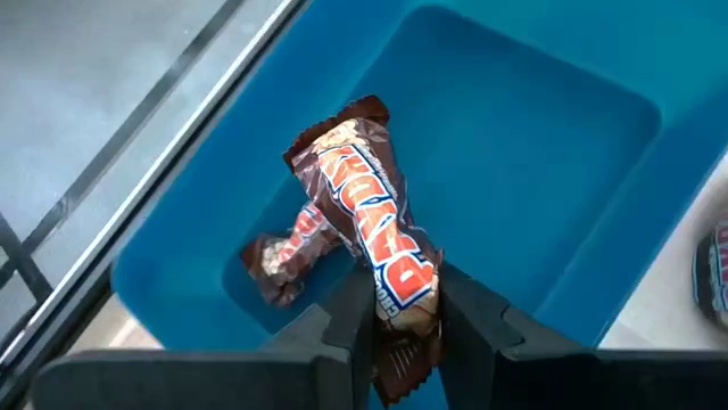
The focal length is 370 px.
Q: Distance and direction, both horizontal and vertical, from the gripper's aim to the brown-red bar @ [375, 232]? Roughly is fine. Say it as you would aloud.
A: left: one centimetre, up: two centimetres
